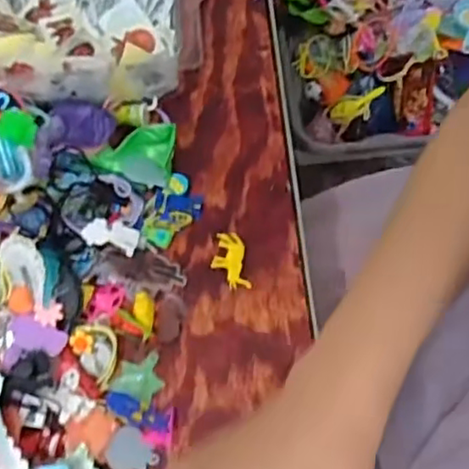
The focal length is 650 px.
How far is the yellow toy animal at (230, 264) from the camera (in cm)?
43.6
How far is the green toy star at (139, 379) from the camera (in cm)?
41.0
